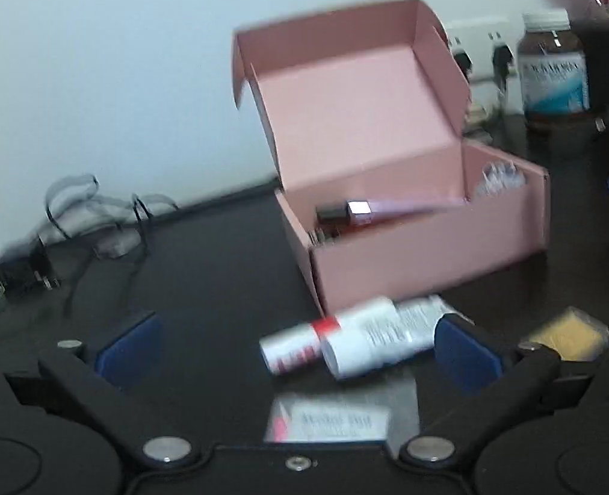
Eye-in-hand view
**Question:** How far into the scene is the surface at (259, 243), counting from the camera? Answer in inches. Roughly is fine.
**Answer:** 17

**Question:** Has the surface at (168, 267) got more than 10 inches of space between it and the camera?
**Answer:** yep

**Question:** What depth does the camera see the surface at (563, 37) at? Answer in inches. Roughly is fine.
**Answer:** 18

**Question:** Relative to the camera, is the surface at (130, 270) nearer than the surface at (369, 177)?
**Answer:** nope

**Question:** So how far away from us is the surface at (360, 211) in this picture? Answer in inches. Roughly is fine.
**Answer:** 14

